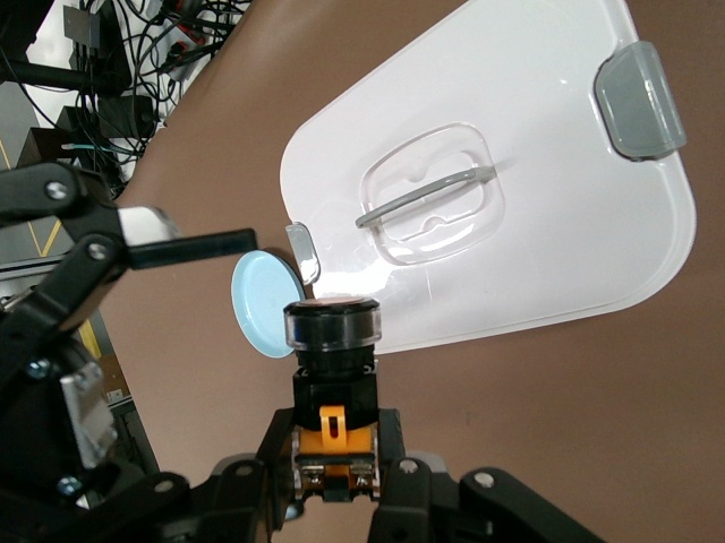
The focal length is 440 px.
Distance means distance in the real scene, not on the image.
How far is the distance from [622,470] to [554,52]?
40.6cm

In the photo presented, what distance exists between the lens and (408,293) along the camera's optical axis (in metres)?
0.383

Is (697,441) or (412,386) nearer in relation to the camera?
(697,441)

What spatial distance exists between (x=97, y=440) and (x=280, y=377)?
2.078ft

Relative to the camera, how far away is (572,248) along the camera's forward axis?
11.54 inches

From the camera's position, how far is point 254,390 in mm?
846

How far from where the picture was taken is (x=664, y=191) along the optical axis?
25.5cm

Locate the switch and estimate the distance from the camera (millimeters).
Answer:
[331,379], 146 millimeters

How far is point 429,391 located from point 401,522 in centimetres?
50.1

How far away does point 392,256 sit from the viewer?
15.29 inches

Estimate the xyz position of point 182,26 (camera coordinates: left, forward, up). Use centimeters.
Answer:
(30.0, 71.5, 40.7)

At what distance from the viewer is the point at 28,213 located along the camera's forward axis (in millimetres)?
164

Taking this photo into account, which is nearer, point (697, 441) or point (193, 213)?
point (697, 441)

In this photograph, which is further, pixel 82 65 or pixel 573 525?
pixel 82 65

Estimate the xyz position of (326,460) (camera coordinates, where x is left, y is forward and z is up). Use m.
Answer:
(0.012, 0.140, -0.060)

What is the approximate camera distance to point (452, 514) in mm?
104

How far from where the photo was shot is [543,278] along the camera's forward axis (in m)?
0.309

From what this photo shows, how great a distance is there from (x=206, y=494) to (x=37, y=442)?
0.289ft
